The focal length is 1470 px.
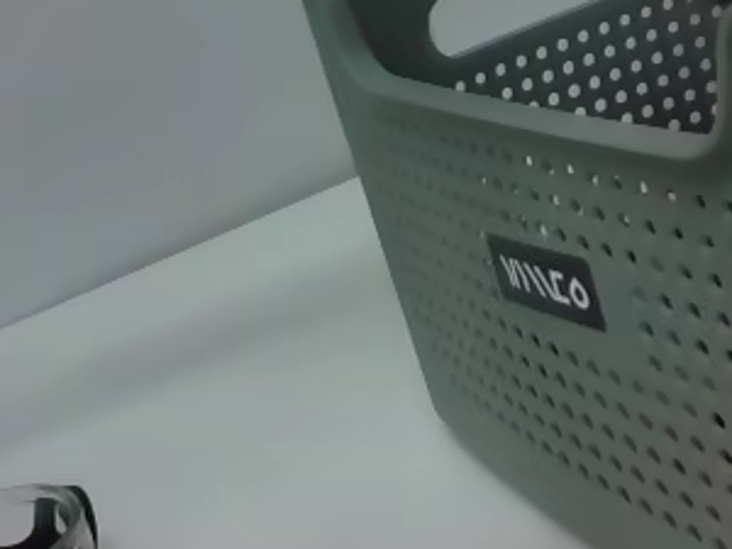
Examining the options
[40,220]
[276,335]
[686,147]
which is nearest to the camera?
[686,147]

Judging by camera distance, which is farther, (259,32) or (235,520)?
(259,32)

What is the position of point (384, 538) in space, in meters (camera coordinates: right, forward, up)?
(0.006, 0.550, -0.096)

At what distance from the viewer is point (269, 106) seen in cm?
94.8

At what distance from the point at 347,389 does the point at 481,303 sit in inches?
7.55

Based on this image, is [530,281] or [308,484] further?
[308,484]

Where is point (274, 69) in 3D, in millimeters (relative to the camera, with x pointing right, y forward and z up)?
(-59, 944, 132)

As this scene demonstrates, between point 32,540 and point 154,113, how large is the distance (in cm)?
43.2

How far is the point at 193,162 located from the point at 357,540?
16.98 inches

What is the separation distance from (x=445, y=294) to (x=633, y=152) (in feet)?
0.581

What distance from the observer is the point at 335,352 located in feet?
2.361

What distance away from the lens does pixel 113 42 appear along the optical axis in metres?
0.895

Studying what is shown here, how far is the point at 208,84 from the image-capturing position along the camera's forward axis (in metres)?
0.927

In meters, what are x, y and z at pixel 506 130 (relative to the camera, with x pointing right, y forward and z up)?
(0.039, 0.410, 0.040)

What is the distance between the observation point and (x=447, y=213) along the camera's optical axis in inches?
19.40

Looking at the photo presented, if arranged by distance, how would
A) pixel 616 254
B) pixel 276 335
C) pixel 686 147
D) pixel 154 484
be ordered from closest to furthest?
pixel 686 147
pixel 616 254
pixel 154 484
pixel 276 335

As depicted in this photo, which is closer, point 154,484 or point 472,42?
point 154,484

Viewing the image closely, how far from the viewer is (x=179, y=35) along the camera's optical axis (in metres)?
0.911

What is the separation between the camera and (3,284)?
2.967ft

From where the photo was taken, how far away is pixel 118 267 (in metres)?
0.932

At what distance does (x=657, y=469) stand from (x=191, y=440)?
29.5 cm

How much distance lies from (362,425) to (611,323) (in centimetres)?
23.9

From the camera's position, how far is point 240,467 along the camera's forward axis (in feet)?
2.086
